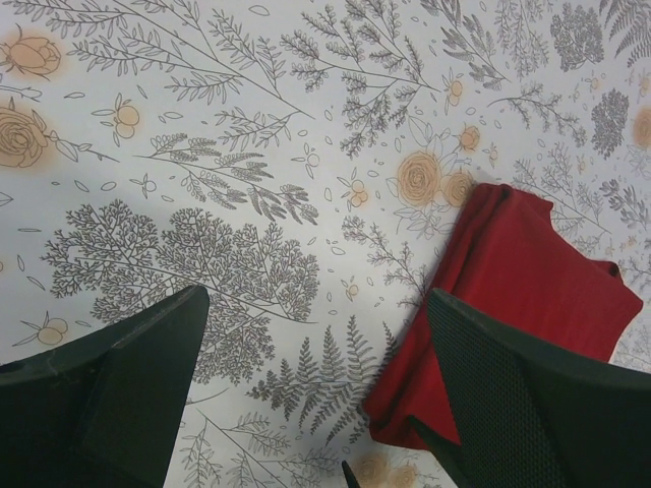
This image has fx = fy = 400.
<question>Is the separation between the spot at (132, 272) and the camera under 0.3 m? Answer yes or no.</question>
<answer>Yes</answer>
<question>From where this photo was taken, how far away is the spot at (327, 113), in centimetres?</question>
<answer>24.8 cm.</answer>
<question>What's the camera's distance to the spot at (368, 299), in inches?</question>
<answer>About 11.3 in from the camera.</answer>
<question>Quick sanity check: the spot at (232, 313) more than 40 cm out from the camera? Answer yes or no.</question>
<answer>No</answer>
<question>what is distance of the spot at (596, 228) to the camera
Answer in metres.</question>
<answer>Estimated at 0.394 m.</answer>
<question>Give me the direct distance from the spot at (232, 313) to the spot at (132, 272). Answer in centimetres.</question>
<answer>That's roughly 6.2 cm.</answer>
